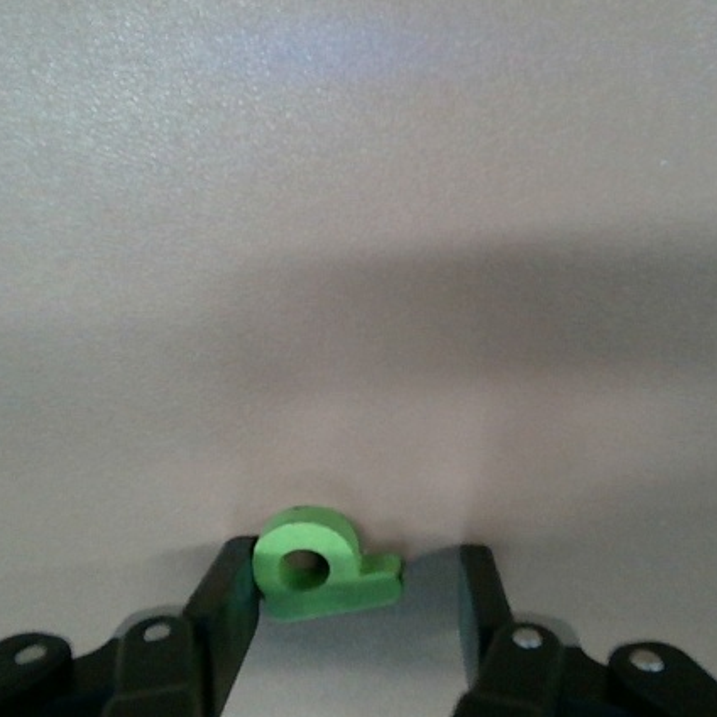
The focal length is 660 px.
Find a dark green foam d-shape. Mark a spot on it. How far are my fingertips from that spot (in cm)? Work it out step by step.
Where the fingertips would meet: pixel (360, 579), depth ≈ 16.4 cm
Dark green foam d-shape: pixel (310, 567), depth ≈ 15.4 cm
Ahead = object depth − fingertip depth = 15.4 − 16.4 = -1.0 cm
Right of the fingertips ≈ -1.1 cm
Down from the fingertips ≈ -0.6 cm
Straight-line distance = √(ahead² + right² + down²) = √((-1.0)² + (-1.1)² + (-0.6)²) = 1.6 cm
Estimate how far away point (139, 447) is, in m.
0.149
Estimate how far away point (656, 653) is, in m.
0.106
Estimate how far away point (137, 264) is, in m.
0.140
